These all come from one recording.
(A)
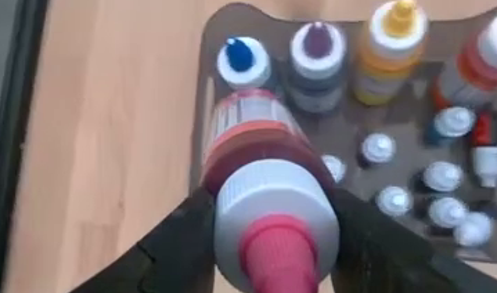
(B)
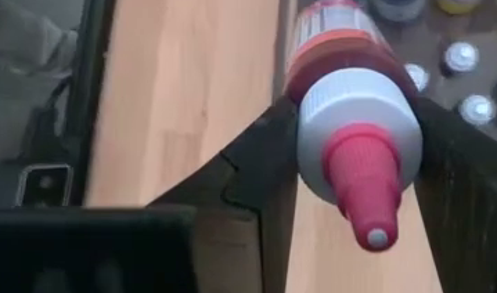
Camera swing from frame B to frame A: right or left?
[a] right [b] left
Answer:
a
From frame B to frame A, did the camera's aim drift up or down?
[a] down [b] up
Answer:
b
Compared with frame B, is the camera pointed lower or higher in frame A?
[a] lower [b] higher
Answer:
b
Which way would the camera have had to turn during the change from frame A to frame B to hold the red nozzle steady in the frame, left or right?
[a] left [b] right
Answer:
b
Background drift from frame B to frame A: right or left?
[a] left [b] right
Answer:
a
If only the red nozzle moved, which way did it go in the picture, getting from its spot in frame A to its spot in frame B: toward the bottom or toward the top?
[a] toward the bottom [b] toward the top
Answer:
b
